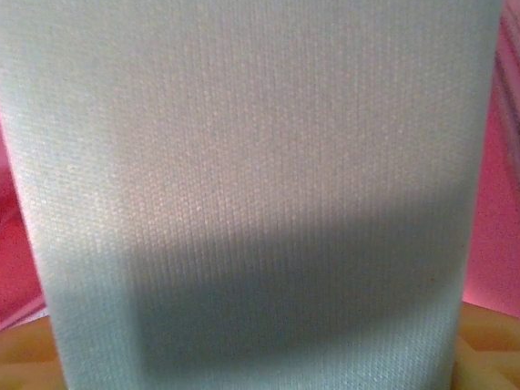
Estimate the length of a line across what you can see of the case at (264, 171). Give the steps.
Actual size ≈ 7.3 cm
Opposite edges: (14, 171), (479, 171)
Apparent size = 479 − 14 = 465 px
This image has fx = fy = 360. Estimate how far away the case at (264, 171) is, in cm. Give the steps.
Distance from the camera = focal length × actual size ÷ apparent size = 360 × 7.3 ÷ 465 = 5.7 cm
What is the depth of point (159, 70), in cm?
5.1
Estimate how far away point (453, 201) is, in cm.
5.6
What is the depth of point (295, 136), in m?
0.05
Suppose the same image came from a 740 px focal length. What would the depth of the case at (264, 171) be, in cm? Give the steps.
Distance from the camera = focal length × actual size ÷ apparent size = 740 × 7.3 ÷ 465 = 11.6 cm
